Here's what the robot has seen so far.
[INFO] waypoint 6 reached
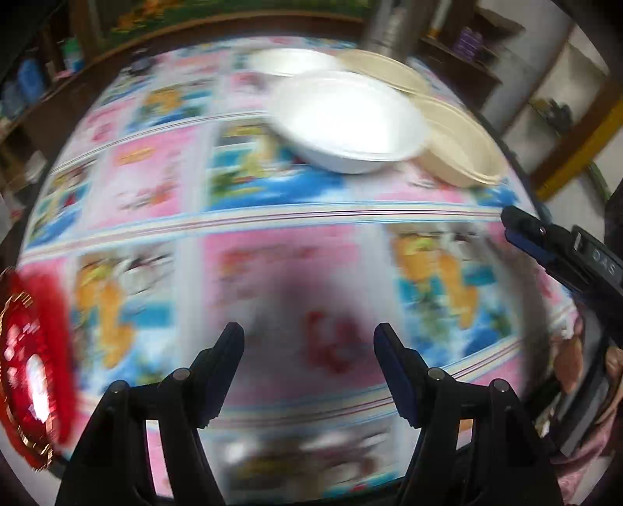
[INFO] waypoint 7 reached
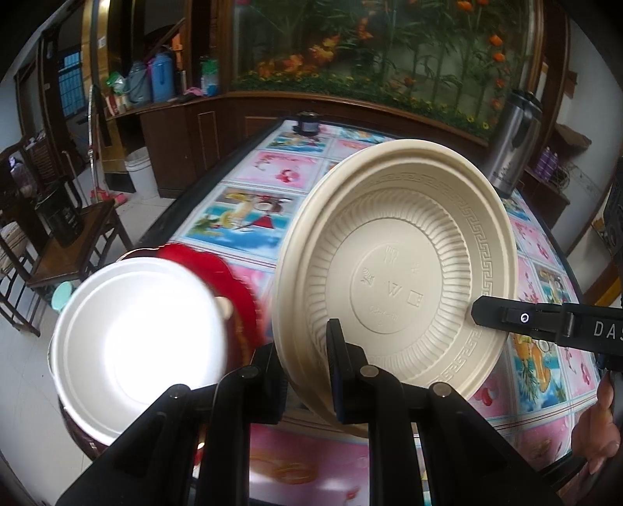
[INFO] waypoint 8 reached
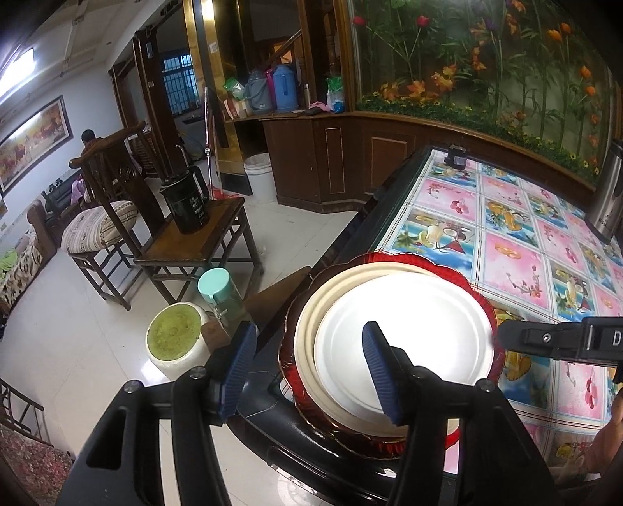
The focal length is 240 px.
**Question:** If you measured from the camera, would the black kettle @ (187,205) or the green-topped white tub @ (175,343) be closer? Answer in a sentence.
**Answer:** From the camera's viewpoint, the closer of the black kettle @ (187,205) and the green-topped white tub @ (175,343) is the green-topped white tub.

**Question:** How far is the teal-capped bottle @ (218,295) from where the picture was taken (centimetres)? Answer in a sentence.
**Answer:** The teal-capped bottle @ (218,295) appears at a camera distance of 38.7 cm.

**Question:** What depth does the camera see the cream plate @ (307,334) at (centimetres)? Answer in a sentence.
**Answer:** From the viewpoint of this photo, the cream plate @ (307,334) is 17.0 cm away.

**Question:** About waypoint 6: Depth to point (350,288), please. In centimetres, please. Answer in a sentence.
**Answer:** Looking through the camera, point (350,288) is about 17.0 cm away.

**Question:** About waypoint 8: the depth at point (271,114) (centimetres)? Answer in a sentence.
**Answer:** Seen from the camera, point (271,114) lies at a depth of 140.0 cm.

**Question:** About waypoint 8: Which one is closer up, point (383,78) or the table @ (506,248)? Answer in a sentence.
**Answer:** In the comparison between point (383,78) and the table @ (506,248), the closer to the camera is the table @ (506,248).

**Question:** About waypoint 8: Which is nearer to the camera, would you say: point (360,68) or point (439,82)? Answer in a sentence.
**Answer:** Comparing point (360,68) with point (439,82), the nearer to the camera is point (439,82).

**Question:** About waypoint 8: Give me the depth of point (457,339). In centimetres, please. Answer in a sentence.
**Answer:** The camera sees point (457,339) at a depth of 14.1 cm.

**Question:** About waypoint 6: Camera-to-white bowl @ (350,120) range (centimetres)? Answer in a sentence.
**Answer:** The estimated depth of the white bowl @ (350,120) from the camera is 21.1 cm.

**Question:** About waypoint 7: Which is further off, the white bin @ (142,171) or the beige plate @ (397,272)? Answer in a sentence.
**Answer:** Of the two, the white bin @ (142,171) and the beige plate @ (397,272), the farther is the white bin.

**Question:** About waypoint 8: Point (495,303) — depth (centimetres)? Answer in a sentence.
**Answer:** Seen from the camera, point (495,303) lies at a depth of 23.2 cm.

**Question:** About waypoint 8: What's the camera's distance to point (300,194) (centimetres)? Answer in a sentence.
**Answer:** The distance between the lens and point (300,194) is 171.0 cm.

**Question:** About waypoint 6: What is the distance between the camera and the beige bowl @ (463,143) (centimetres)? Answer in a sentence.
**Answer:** Along the camera's viewing axis, the beige bowl @ (463,143) is 25.0 cm out.

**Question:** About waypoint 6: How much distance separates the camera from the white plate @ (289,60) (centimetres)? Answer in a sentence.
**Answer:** From where the picture was taken, the white plate @ (289,60) is about 25.4 cm away.

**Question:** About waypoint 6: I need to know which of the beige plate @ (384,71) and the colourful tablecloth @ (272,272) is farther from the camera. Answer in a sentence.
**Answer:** Of the beige plate @ (384,71) and the colourful tablecloth @ (272,272), the more remote from the camera is the beige plate.

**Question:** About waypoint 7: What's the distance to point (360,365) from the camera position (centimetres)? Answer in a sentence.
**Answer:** The depth of point (360,365) is 8.3 cm.

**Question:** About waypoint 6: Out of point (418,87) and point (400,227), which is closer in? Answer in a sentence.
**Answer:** Between point (400,227) and point (418,87), the nearer to the camera turns out to be point (400,227).

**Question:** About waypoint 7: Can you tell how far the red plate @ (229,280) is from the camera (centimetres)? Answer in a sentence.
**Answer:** The distance between the lens and the red plate @ (229,280) is 18.7 cm.

